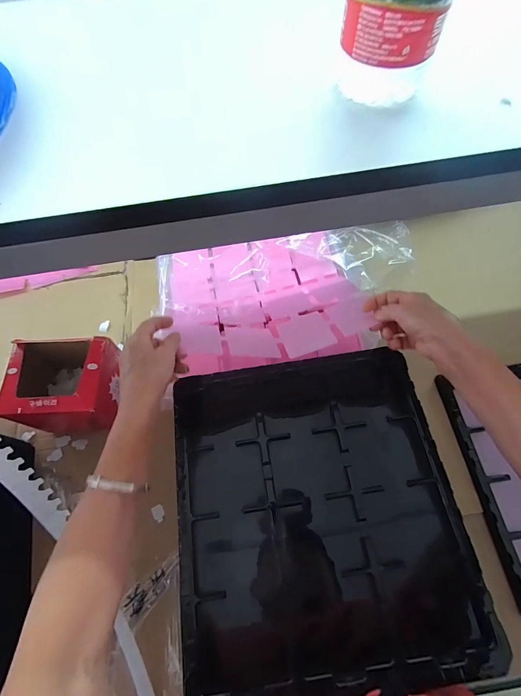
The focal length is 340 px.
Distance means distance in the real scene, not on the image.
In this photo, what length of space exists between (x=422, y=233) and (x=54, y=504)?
122.4 centimetres

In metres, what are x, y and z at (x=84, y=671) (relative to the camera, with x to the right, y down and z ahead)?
(-0.132, 0.244, 0.254)

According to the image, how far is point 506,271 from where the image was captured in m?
0.935

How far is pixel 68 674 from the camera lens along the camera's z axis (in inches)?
9.63

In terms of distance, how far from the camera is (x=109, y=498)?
314 mm

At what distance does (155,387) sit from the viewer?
0.376 metres

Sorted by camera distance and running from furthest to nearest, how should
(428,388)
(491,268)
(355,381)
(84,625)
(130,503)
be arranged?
(491,268) > (428,388) > (355,381) > (130,503) > (84,625)

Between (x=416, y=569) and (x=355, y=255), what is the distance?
19.43 inches

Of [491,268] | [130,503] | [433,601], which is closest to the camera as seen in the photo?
[130,503]

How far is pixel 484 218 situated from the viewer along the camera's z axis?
96.5cm

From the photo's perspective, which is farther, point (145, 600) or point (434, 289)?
point (434, 289)

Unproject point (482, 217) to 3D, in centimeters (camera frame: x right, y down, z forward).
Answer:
(63.7, -37.4, 96.9)

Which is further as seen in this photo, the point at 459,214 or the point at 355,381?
the point at 459,214

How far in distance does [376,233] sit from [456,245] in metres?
0.592

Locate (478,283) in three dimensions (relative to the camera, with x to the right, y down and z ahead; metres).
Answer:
(0.656, -0.193, 1.017)

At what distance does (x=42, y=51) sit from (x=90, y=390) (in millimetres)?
393

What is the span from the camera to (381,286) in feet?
2.054

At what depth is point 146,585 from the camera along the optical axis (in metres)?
0.518

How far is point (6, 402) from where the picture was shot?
495 millimetres

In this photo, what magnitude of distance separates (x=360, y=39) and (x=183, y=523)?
478mm

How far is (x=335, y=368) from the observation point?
497 mm

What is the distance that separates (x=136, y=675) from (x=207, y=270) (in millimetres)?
633

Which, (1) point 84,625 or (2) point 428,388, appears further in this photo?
(2) point 428,388
